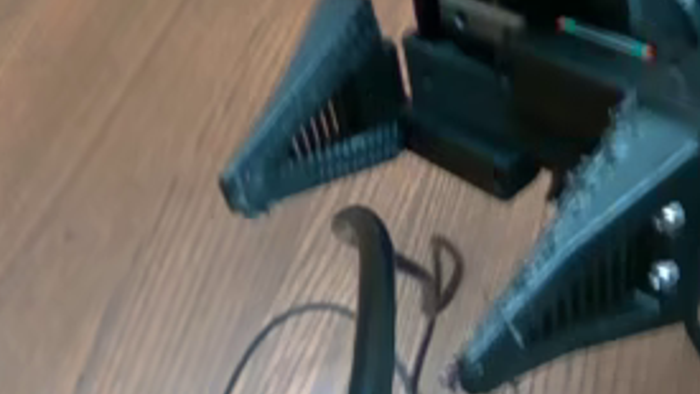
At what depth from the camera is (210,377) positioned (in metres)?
0.571

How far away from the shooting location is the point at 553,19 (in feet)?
0.781

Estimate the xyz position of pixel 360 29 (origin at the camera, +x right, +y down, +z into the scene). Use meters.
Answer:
(0.003, -0.054, 0.268)

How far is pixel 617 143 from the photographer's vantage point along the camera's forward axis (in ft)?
0.652

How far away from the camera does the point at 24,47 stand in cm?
77.4

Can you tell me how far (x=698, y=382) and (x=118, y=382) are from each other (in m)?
0.385

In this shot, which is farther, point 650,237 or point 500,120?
point 500,120

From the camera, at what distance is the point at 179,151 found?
678 mm

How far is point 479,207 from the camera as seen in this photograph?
0.601m

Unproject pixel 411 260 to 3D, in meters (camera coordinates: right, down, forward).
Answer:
(0.044, 0.045, 0.589)

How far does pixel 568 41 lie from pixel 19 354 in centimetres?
50.7

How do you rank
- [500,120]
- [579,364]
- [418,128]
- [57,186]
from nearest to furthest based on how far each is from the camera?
[500,120]
[418,128]
[579,364]
[57,186]

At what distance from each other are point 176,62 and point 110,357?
0.270 meters

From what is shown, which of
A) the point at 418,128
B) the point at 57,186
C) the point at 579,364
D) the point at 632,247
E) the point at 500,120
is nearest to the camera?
the point at 632,247

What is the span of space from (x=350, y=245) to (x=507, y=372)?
40.6cm

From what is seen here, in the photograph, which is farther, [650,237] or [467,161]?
[467,161]

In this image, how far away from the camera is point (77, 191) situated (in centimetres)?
67.5

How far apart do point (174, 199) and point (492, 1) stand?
44.1 cm

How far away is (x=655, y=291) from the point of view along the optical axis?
0.711 ft

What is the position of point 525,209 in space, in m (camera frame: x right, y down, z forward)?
(0.127, 0.009, 0.593)

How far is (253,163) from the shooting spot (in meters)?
0.257

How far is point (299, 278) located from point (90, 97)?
27.1 cm

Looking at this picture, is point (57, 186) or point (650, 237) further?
point (57, 186)
